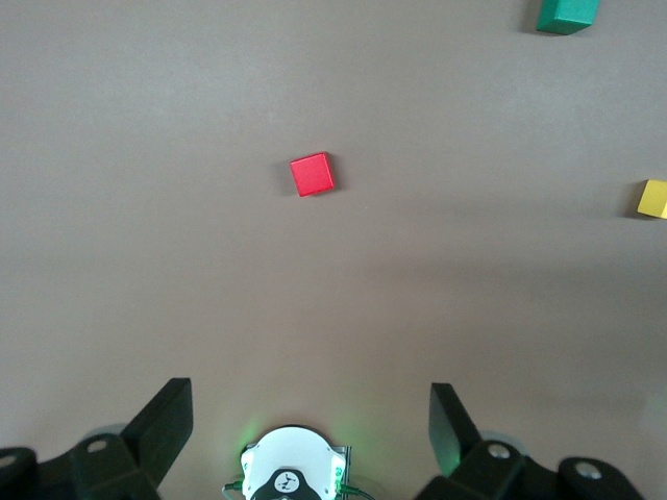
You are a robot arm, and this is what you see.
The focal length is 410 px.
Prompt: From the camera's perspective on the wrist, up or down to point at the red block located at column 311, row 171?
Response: up

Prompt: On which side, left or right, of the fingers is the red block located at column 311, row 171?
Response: left

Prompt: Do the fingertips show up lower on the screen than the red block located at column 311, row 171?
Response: yes

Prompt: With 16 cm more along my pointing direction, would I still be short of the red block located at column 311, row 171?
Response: yes

